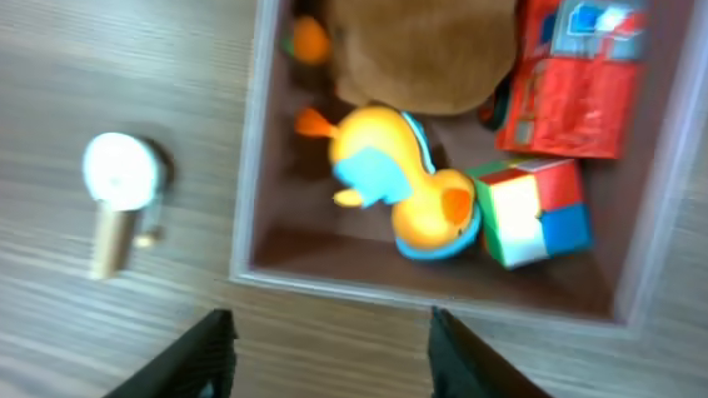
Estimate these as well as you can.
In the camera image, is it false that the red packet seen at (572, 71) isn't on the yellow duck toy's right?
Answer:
yes
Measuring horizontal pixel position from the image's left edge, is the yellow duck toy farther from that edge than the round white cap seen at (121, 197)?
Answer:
yes
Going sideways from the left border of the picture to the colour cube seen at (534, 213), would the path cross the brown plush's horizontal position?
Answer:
yes
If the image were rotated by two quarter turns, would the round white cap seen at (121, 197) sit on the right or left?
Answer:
right
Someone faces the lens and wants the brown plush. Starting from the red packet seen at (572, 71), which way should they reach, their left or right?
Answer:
right
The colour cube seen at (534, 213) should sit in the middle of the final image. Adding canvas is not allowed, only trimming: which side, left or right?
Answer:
left
